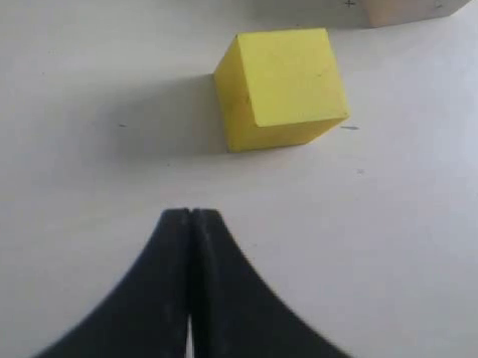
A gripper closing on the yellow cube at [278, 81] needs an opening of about 0.079 meters.
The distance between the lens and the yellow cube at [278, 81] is 0.291 meters.
